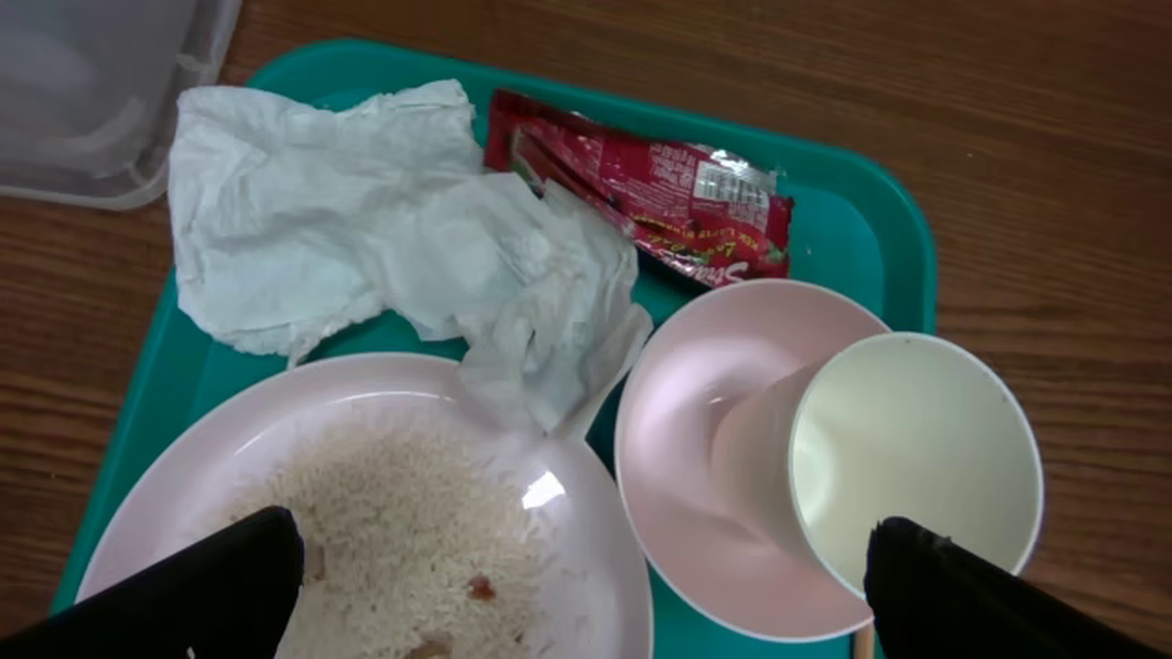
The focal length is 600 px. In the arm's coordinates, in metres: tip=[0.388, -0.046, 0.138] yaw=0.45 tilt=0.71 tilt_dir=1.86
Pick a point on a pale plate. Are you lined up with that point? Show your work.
Pale plate: at (596, 586)
Spot straight below the gripper: (537, 506)
Offset right in the image ~ 0.022 m
Offset up in the image ~ -0.028 m
Image right, in the arm's axes = (cos(yaw), sin(yaw)) = (cos(0.45), sin(0.45)) = (0.900, 0.435)
Image up, in the arm's axes = (-sin(yaw), cos(yaw)) = (-0.435, 0.900)
Move = offset right * image right + offset up * image up = 0.022 * (0.900, 0.435) + (-0.028) * (-0.435, 0.900) = (0.032, -0.016) m
New position = tip + move = (0.388, -0.046) + (0.032, -0.016) = (0.420, -0.062) m
Length of the move = sqrt(0.032**2 + (-0.016)**2) = 0.036 m
Lined up (within 0.02 m)? 0.036 >= 0.02, so no
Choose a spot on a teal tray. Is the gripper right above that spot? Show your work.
Teal tray: at (865, 253)
Spot straight below the gripper: (537, 506)
Offset right in the image ~ 0.145 m
Offset up in the image ~ 0.110 m
Image right, in the arm's axes = (cos(yaw), sin(yaw)) = (cos(0.45), sin(0.45)) = (0.900, 0.435)
Image up, in the arm's axes = (-sin(yaw), cos(yaw)) = (-0.435, 0.900)
Move = offset right * image right + offset up * image up = 0.145 * (0.900, 0.435) + 0.110 * (-0.435, 0.900) = (0.083, 0.162) m
New position = tip + move = (0.388, -0.046) + (0.083, 0.162) = (0.471, 0.116) m
Length of the move = sqrt(0.083**2 + 0.162**2) = 0.182 m
Lined up (within 0.02 m)? 0.182 >= 0.02, so no
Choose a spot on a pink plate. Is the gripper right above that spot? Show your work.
Pink plate: at (766, 326)
Spot straight below the gripper: (537, 506)
Offset right in the image ~ 0.083 m
Offset up in the image ~ 0.066 m
Image right, in the arm's axes = (cos(yaw), sin(yaw)) = (cos(0.45), sin(0.45)) = (0.900, 0.435)
Image up, in the arm's axes = (-sin(yaw), cos(yaw)) = (-0.435, 0.900)
Move = offset right * image right + offset up * image up = 0.083 * (0.900, 0.435) + 0.066 * (-0.435, 0.900) = (0.046, 0.096) m
New position = tip + move = (0.388, -0.046) + (0.046, 0.096) = (0.434, 0.050) m
Length of the move = sqrt(0.046**2 + 0.096**2) = 0.106 m
Lined up (within 0.02 m)? 0.106 >= 0.02, so no
